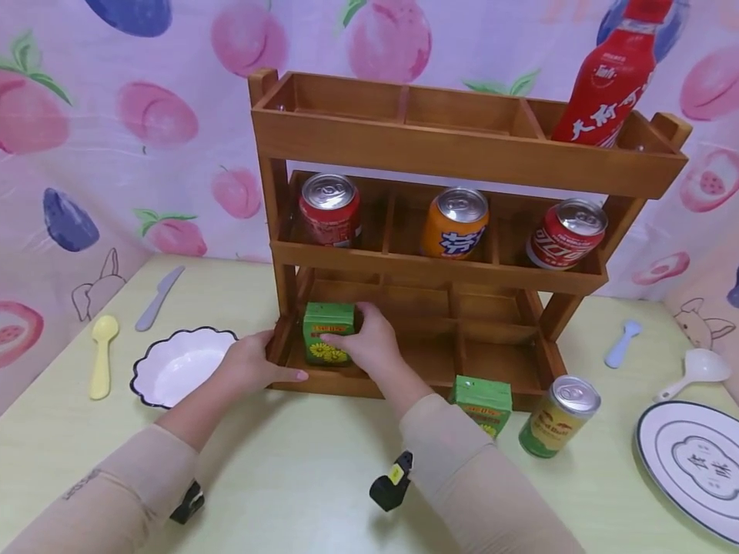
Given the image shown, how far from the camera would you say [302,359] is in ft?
1.984

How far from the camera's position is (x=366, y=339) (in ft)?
1.564

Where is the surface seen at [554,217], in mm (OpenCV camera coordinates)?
(194, -69, 406)

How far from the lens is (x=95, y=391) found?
54.2 centimetres

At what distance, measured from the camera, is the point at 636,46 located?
0.306 meters

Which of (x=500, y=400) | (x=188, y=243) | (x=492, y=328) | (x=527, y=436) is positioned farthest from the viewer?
(x=188, y=243)

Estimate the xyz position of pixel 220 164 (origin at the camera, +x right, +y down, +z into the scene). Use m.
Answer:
(-0.235, -0.199, 0.649)

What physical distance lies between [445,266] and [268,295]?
39.8cm

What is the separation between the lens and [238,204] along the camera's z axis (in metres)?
0.685

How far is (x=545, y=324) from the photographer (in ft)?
1.975

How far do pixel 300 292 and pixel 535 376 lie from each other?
1.292 ft

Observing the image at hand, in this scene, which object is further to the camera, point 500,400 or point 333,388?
point 333,388

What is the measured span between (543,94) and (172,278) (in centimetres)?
68.8

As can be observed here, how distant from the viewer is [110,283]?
682 mm

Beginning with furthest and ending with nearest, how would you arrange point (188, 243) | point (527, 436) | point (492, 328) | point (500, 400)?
point (188, 243) → point (492, 328) → point (527, 436) → point (500, 400)

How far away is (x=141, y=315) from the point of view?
2.164ft

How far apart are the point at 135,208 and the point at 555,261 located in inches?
25.91

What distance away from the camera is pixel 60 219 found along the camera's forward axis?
0.555m

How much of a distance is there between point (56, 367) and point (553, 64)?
0.806 meters

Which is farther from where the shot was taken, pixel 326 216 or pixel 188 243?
pixel 188 243

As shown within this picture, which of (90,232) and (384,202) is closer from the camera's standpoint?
(384,202)

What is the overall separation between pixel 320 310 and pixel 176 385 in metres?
0.237

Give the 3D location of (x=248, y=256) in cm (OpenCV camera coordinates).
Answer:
(-23.3, -4.4, 78.7)
